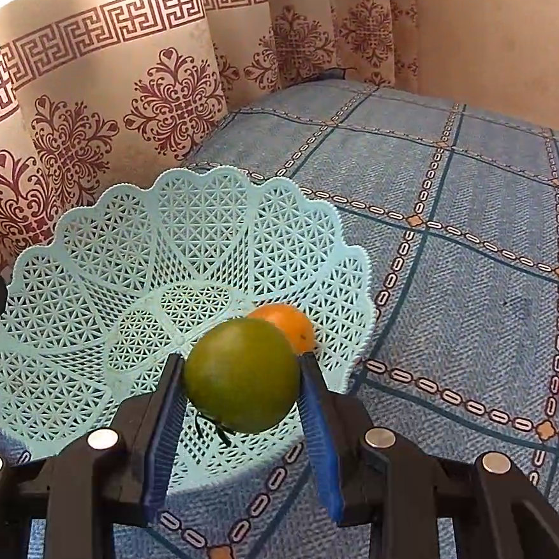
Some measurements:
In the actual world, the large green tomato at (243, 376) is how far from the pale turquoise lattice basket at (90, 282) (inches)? Best guess: 7.6 inches.
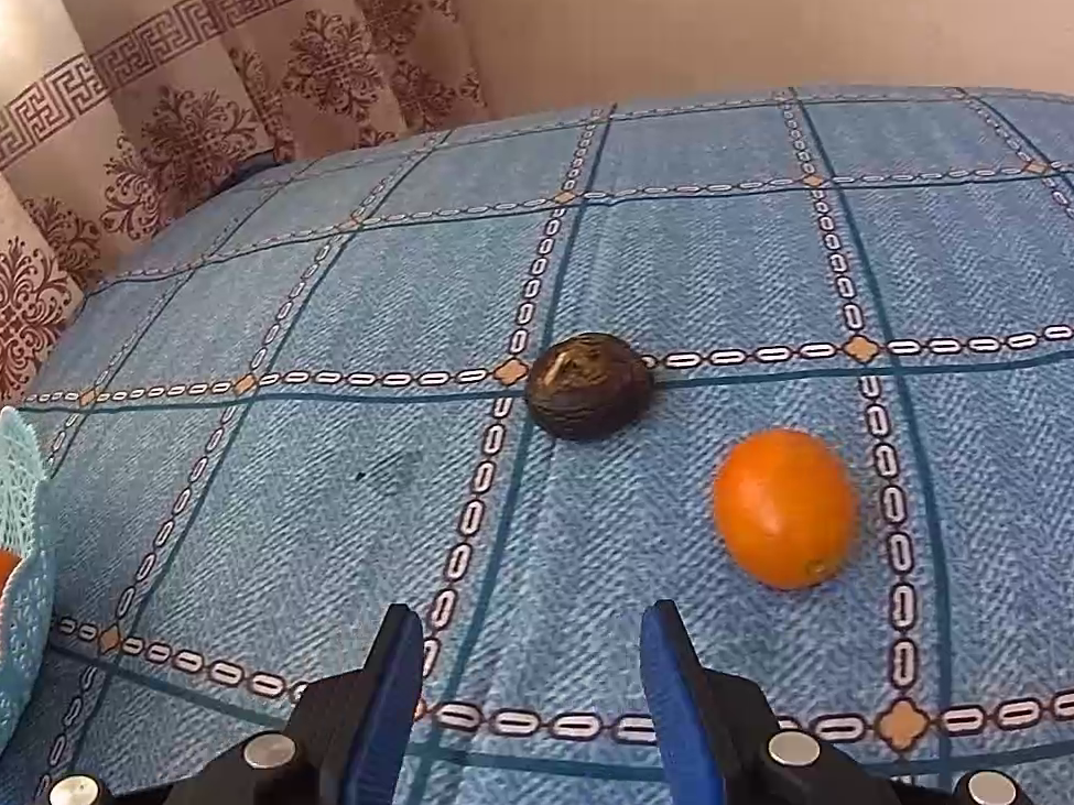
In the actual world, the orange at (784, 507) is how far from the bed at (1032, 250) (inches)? Best guess: 7.3 inches.
